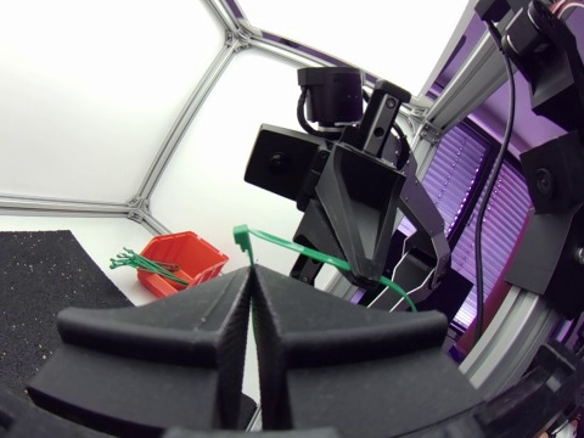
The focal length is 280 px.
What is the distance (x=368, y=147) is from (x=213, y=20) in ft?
2.827

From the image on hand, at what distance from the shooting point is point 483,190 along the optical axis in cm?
215.4

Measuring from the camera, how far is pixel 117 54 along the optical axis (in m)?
0.493

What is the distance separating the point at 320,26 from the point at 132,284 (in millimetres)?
811

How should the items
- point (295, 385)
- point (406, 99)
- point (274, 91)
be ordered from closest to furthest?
point (295, 385), point (406, 99), point (274, 91)

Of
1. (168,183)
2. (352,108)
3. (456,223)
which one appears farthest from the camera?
(456,223)

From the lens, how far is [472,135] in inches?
88.97

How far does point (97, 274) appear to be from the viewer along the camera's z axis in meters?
0.476

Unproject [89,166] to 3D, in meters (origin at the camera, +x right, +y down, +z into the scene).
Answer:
(-0.569, -0.143, 0.617)

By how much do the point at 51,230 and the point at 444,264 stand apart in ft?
2.758

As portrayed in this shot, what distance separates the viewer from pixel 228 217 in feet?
2.839

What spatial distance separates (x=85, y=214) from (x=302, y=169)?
759 mm

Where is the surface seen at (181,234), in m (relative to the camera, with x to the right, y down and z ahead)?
(-0.298, 0.045, 0.710)

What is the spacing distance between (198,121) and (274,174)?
808 mm

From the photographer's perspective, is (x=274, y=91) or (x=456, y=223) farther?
(x=456, y=223)

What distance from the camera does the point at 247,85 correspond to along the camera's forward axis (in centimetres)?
84.8

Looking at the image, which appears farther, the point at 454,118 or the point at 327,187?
the point at 454,118

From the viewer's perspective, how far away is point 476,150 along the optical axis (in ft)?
7.462

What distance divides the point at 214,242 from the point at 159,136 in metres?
0.410

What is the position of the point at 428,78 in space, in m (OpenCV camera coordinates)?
(0.357, -0.337, 0.567)

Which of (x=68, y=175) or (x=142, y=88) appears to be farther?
(x=142, y=88)

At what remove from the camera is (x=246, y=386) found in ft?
1.564

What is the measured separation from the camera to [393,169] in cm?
15.7
